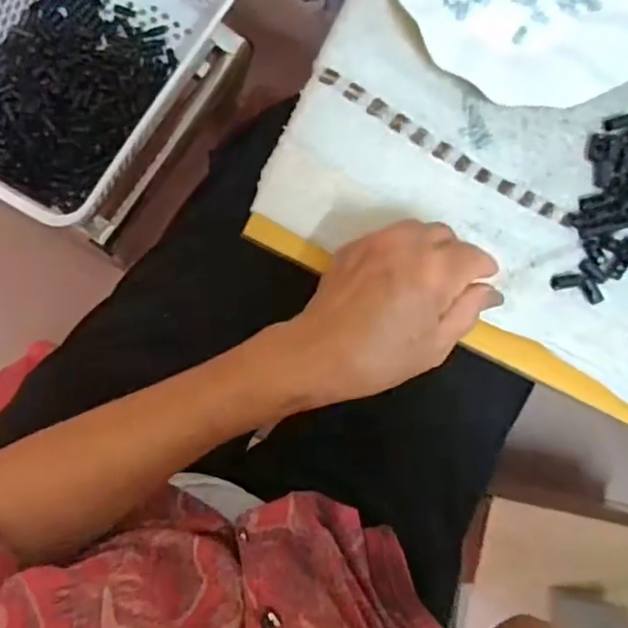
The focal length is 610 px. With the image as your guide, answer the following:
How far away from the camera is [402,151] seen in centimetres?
40.0

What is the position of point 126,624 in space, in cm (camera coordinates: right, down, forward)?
(-7.4, 12.2, 23.7)

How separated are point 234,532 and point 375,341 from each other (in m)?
0.152

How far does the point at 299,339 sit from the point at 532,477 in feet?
2.231

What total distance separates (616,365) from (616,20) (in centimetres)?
23.2

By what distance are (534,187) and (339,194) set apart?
13.5 centimetres

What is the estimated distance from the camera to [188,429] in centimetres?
30.7

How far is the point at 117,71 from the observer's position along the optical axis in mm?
625

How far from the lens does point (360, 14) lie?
393 mm

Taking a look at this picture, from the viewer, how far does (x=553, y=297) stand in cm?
42.3

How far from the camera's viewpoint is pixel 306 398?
30.7cm

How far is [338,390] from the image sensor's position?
1.010 ft

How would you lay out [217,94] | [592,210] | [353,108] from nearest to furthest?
[353,108] < [592,210] < [217,94]

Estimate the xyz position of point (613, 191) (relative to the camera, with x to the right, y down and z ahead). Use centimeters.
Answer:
(20.2, -8.4, 43.2)

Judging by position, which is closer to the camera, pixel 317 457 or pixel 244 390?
pixel 244 390

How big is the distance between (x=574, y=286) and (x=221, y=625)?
30.7 centimetres

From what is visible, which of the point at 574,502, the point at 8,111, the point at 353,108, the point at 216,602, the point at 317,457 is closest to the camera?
the point at 216,602

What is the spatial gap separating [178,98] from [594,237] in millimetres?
461

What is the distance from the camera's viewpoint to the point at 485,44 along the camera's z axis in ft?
1.341

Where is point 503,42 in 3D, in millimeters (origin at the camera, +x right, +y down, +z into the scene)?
(125, -182, 413)

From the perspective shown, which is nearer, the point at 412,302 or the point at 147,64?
the point at 412,302

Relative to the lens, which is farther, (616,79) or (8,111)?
(8,111)

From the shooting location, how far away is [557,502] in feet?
2.878
